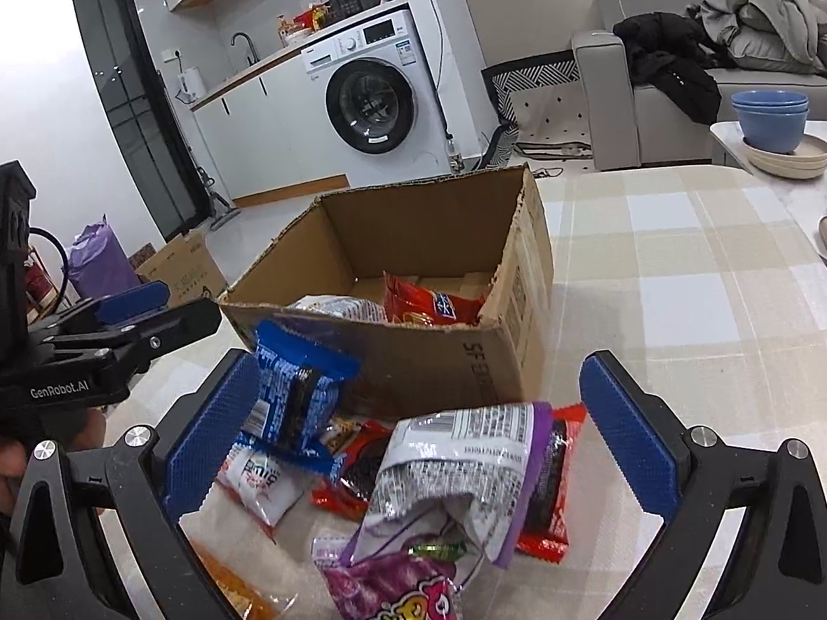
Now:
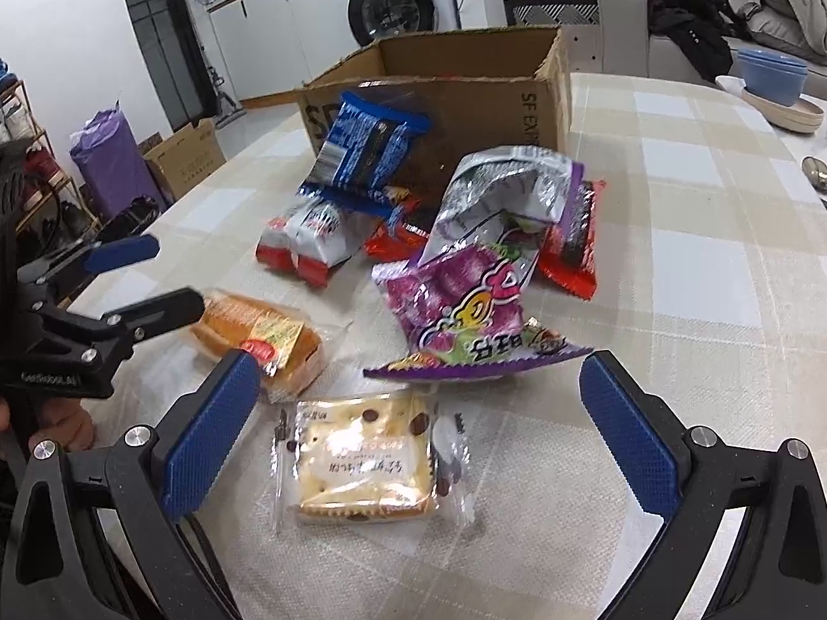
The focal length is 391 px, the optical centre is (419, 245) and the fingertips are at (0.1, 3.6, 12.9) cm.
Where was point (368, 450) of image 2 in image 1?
out of view
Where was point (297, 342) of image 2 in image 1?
[250, 614]
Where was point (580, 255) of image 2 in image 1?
[547, 523]
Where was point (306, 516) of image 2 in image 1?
out of view
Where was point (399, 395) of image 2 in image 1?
out of view
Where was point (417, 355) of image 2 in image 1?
out of view
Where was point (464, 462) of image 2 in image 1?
out of view
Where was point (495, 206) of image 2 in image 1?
[432, 503]
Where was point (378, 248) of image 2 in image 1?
[323, 499]
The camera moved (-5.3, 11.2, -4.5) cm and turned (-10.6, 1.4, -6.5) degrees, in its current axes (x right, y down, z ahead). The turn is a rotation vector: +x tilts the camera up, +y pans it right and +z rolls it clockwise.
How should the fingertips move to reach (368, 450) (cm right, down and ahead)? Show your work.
Match in image 1: out of view, so can't triangulate
Estimated depth: about 15.8 cm
Right of the camera: about -2.3 cm
Down from the camera: about 9.2 cm
From the fingertips = (right, down, depth) - fingertips = (-2.3, 9.2, 15.8) - (0.1, 3.6, 12.9) = (-2.4, 5.6, 2.9) cm
Between the fingers? no
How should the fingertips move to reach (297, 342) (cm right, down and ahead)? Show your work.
Match in image 1: (250, 614)
Lens distortion: too large to triangulate
Estimated depth: about 19.5 cm
Right of the camera: about -6.5 cm
Down from the camera: about 5.1 cm
From the fingertips = (right, down, depth) - fingertips = (-6.5, 5.1, 19.5) - (0.1, 3.6, 12.9) = (-6.6, 1.5, 6.6) cm
Between the fingers? no
